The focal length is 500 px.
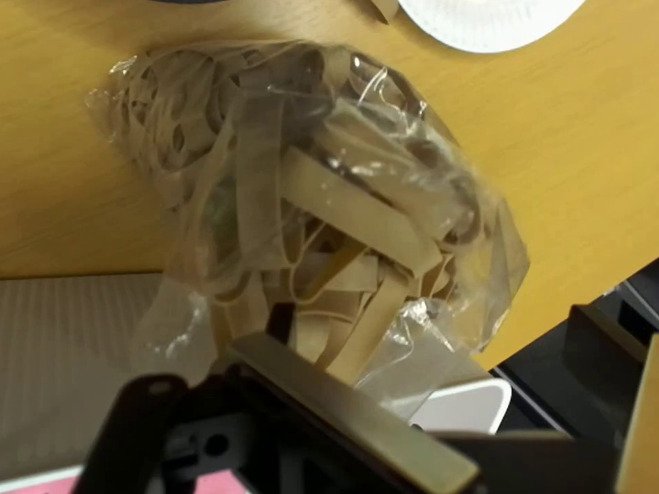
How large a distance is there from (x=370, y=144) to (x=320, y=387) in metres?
0.08

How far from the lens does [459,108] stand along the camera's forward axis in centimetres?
38.4

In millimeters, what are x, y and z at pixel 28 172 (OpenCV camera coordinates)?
(-166, -41, 281)

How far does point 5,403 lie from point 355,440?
20.1 cm

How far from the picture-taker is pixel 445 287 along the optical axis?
19.4 cm

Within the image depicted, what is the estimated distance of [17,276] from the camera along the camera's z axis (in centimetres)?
30.7

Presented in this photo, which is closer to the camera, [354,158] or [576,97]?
[354,158]

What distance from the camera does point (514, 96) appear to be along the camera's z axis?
400 mm

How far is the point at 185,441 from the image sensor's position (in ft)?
0.34

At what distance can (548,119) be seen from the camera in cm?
42.9

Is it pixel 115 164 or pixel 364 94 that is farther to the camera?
pixel 115 164

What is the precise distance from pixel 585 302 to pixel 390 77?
52.1 centimetres

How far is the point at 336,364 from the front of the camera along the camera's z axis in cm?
19.3

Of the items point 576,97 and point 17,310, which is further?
point 576,97

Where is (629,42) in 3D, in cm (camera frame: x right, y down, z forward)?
(25.4, -17.4, 42.4)

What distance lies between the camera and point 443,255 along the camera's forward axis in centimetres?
18.1

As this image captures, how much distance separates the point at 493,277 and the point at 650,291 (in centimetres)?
56.5
